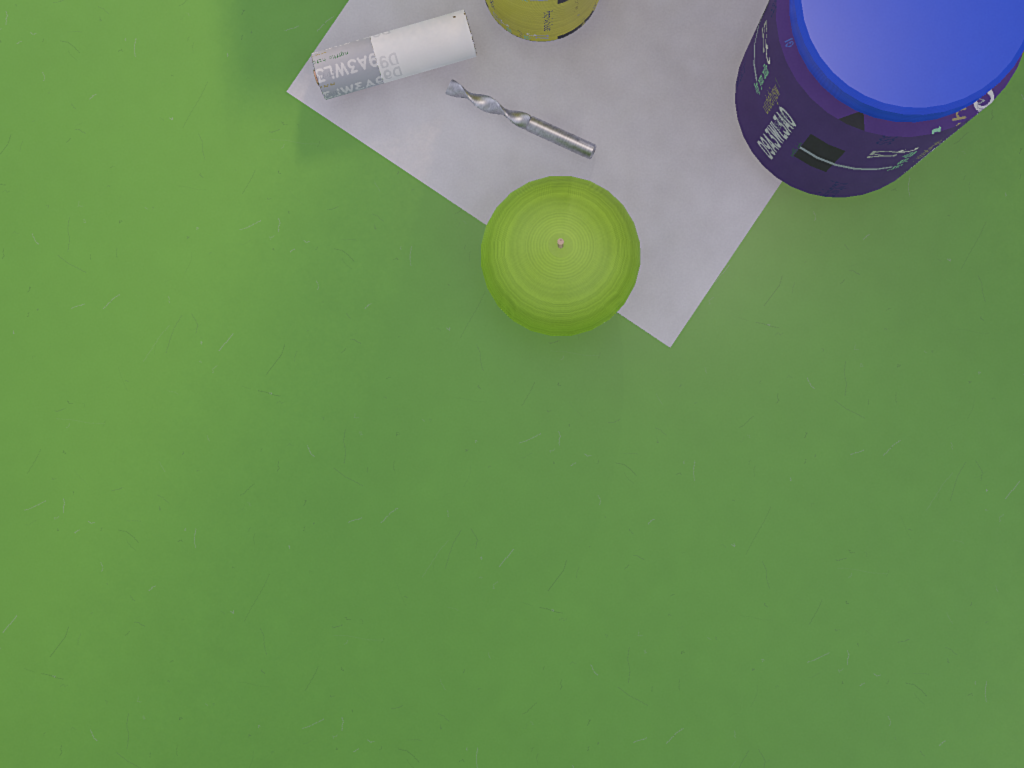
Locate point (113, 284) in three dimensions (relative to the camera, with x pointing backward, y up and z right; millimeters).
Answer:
(-636, 45, -179)

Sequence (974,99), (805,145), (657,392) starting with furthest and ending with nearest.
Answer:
(657,392) > (805,145) > (974,99)

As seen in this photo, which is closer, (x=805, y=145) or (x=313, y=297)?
(x=805, y=145)

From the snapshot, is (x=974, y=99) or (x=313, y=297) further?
(x=313, y=297)

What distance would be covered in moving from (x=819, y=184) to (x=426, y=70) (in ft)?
0.58

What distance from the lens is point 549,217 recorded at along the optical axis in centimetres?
56.9

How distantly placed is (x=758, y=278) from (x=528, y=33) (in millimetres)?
147

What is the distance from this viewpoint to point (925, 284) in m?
0.62

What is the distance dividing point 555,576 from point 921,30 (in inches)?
10.85

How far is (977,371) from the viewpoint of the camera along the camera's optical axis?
0.62 metres

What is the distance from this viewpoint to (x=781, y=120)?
553 millimetres

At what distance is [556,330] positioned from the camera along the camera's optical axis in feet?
1.93

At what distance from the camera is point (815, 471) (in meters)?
0.62

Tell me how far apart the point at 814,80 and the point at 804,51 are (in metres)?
0.01

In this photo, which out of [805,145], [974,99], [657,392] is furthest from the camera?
[657,392]

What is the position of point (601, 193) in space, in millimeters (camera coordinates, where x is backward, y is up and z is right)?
(-582, 78, 37)

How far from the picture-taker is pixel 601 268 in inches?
22.46

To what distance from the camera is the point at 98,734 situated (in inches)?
24.64

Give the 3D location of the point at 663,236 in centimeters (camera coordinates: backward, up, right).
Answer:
(-62.8, 6.5, 6.7)

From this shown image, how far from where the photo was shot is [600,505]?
0.62m

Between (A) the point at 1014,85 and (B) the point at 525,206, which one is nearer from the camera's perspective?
(B) the point at 525,206

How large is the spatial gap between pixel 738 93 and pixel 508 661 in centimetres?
26.6

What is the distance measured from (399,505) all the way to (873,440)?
21.0 centimetres
